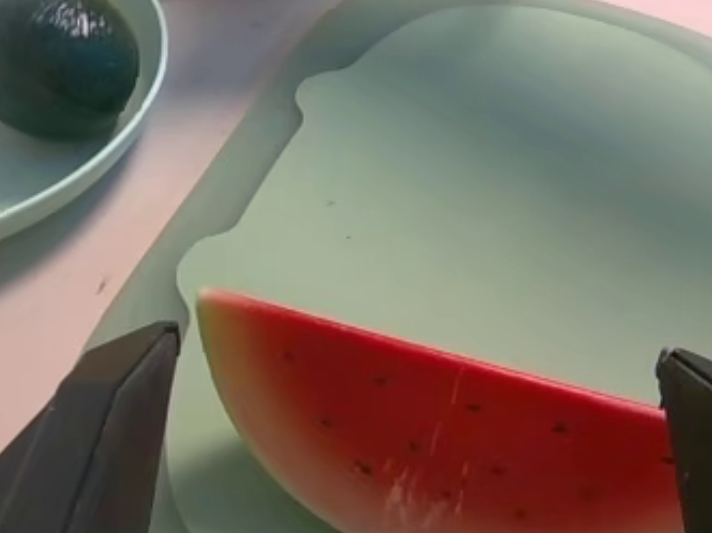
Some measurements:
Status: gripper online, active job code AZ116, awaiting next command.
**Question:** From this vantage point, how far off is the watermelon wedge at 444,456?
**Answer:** 181 mm

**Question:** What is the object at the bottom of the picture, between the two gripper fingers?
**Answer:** A watermelon slice

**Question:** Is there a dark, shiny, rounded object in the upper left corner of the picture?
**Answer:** Yes, there is.

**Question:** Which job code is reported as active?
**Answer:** AZ116

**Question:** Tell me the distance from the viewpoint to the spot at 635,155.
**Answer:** 331 mm

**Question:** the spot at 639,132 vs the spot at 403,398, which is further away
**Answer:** the spot at 639,132

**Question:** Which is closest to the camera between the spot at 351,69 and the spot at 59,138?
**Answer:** the spot at 59,138

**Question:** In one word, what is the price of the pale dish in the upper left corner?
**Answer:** Unknown

